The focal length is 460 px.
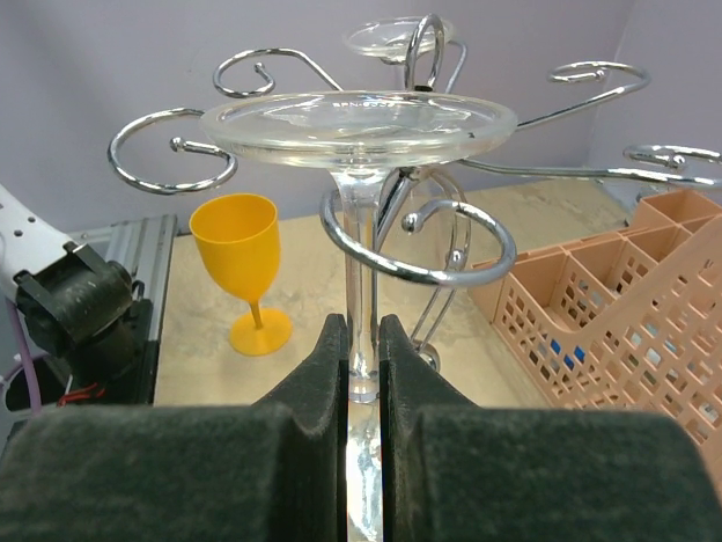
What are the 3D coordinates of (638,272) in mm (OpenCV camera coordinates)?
(322, 2, 517)

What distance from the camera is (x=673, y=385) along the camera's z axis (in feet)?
0.99

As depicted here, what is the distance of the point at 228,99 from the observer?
2.104ft

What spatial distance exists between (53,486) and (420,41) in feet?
0.62

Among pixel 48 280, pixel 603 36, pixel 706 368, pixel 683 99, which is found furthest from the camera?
pixel 603 36

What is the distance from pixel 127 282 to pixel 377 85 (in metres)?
0.44

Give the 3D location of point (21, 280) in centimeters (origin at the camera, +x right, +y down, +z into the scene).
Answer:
(-28.6, 0.8, 38.3)

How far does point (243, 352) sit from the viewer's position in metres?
0.52

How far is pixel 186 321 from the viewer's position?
56.6 centimetres

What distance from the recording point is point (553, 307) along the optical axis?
54.4 cm

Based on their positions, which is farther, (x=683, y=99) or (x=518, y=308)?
(x=683, y=99)

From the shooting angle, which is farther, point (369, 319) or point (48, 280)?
point (48, 280)

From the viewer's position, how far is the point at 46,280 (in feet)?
1.31

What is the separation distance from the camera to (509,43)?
67.4cm

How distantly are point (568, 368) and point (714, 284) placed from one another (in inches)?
6.94

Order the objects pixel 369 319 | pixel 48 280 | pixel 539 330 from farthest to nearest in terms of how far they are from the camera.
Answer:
pixel 539 330, pixel 48 280, pixel 369 319

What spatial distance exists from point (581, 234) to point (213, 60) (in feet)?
1.89

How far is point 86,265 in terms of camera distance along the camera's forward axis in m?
0.42

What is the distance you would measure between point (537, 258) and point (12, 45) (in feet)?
2.20

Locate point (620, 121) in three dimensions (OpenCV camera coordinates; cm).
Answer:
(43.0, -24.8, 73.8)

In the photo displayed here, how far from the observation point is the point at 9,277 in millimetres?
384

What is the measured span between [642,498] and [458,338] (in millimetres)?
511

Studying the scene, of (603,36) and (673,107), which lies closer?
(673,107)
